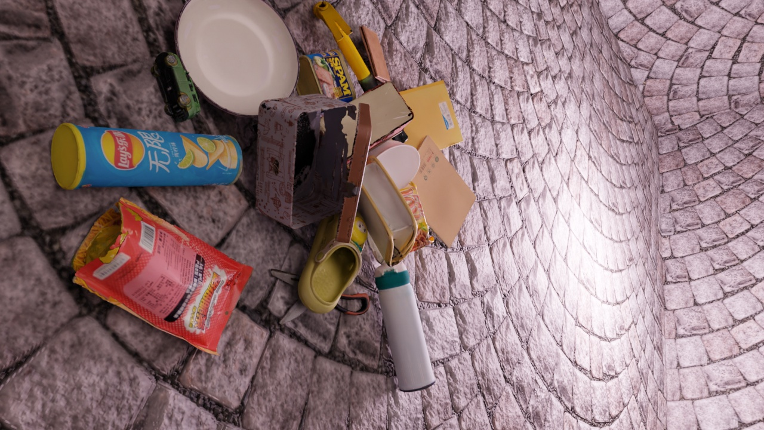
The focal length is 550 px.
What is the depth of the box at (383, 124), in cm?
92.7
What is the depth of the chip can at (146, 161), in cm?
66.6
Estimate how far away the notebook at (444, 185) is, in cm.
117.3
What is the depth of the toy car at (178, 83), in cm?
72.4
